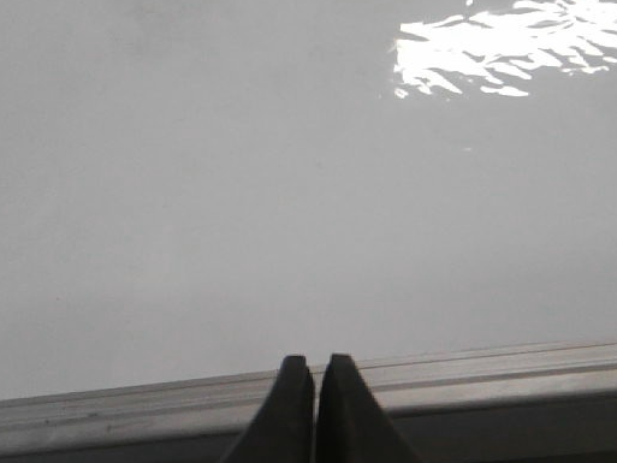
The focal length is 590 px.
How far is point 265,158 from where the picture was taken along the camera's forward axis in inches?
9.40

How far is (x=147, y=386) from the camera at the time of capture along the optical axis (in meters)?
0.229

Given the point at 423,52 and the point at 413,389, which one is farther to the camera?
the point at 423,52

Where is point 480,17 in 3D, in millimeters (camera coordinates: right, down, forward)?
(69, -85, 237)

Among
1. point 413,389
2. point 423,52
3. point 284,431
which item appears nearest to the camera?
point 284,431

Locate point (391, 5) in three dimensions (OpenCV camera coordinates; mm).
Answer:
(34, -92, 242)

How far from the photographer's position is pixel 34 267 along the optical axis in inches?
9.54

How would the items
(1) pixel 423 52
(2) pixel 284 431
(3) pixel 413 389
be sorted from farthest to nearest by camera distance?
(1) pixel 423 52 → (3) pixel 413 389 → (2) pixel 284 431

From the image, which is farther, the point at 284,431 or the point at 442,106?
the point at 442,106

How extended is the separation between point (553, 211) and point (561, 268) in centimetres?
2.2

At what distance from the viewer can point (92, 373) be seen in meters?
0.232

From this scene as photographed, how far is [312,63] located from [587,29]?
0.355 feet

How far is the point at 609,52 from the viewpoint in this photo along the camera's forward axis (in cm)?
22.8

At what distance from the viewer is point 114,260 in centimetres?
23.9

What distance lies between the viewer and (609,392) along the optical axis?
20.3cm

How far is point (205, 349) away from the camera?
0.751 feet

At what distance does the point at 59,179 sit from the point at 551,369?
205mm

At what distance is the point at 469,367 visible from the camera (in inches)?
8.46

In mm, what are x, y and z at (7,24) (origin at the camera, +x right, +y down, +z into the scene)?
(-131, -90, 262)

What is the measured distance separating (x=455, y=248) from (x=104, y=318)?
0.139 meters

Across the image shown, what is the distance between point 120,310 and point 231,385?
53 mm

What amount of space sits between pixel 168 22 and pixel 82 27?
0.125 ft

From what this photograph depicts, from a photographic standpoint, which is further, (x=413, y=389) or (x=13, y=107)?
(x=13, y=107)
